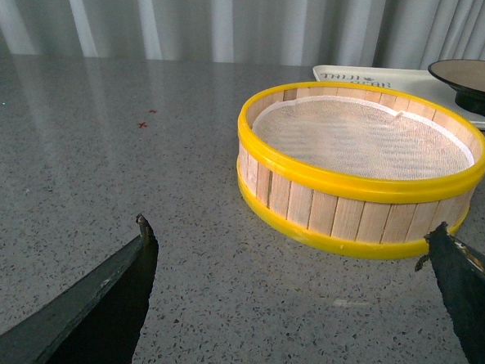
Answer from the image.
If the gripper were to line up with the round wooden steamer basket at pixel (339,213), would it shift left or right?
I'm going with right.
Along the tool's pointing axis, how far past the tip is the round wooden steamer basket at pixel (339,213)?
The round wooden steamer basket at pixel (339,213) is 0.102 meters ahead.
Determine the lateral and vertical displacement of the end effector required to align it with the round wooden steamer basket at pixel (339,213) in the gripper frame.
The sideways and vertical offset from the gripper's axis to the round wooden steamer basket at pixel (339,213) is 0.045 meters right and 0.067 meters down.
